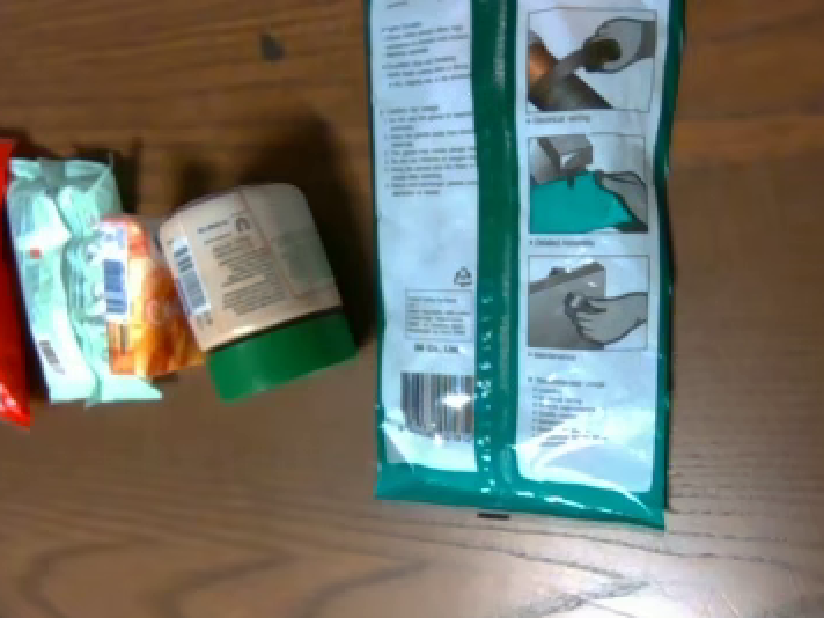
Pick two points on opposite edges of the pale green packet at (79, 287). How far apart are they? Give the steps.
True span ~ 12.7 cm
Edge pixels: (53, 161), (103, 402)
Span in pixels = sqrt((103 - 53)**2 + (402 - 161)**2) = 246 px
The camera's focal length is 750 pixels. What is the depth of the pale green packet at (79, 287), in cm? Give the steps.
Depth = focal length * true span / span in pixels = 750 * 12.7 / 246 = 38.7 cm
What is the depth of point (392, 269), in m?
0.345
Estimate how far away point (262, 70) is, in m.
0.355
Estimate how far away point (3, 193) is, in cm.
40.0
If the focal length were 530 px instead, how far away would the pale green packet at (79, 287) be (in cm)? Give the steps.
Depth = focal length * true span / span in pixels = 530 * 12.7 / 246 = 27.4 cm
